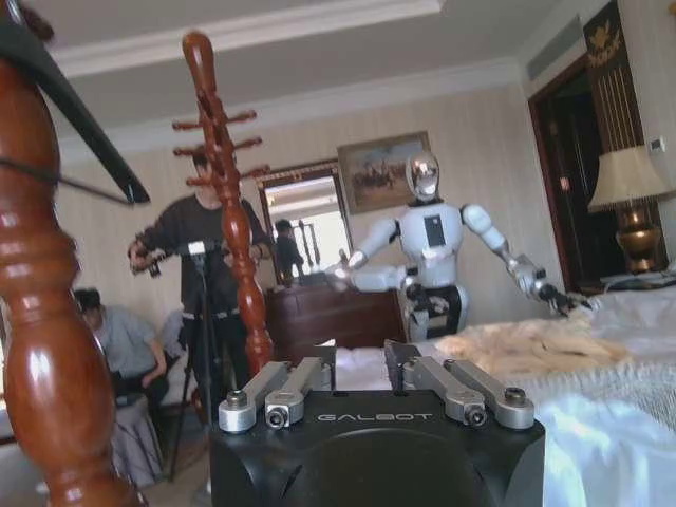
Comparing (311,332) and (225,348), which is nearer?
(225,348)

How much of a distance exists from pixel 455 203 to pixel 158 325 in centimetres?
284.6

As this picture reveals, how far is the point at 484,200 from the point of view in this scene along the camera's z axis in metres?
3.756

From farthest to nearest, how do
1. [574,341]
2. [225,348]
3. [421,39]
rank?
[421,39] > [225,348] > [574,341]

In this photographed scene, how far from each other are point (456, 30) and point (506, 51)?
2.614 ft

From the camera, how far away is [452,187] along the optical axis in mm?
3729

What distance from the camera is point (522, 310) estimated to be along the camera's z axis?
373.0cm

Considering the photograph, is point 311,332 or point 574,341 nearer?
point 574,341

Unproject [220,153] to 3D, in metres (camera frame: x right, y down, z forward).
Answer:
(-0.359, -0.316, 1.243)

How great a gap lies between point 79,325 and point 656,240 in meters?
2.868

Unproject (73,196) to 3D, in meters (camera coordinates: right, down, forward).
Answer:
(-2.356, -0.549, 3.643)

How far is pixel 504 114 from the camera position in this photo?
12.307 feet

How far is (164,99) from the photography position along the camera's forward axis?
10.496 feet

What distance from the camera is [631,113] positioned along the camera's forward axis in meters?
2.588

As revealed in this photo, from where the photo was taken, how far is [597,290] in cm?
235.6

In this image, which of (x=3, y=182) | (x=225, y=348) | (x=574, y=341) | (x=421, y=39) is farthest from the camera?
(x=421, y=39)

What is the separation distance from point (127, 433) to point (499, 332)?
204.4 cm

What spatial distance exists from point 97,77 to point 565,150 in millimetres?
3670

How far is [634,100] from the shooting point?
100.39 inches

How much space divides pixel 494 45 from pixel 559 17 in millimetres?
517

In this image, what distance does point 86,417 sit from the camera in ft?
1.189

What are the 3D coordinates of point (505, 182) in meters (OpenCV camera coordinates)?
(1.489, -0.694, 3.745)
